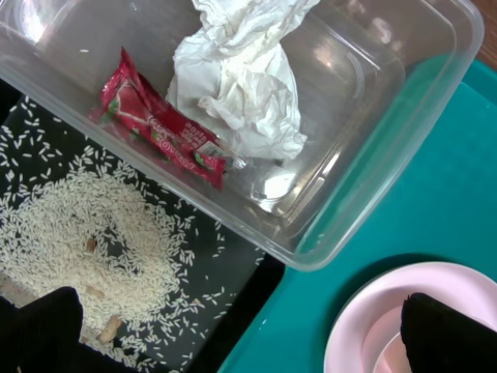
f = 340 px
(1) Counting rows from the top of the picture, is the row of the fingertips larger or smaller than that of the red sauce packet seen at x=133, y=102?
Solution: larger
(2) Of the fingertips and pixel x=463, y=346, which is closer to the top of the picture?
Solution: the fingertips
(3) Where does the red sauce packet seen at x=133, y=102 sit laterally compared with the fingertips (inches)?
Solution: left by 3.3
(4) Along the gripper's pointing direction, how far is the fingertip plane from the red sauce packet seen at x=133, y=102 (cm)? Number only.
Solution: 18.8
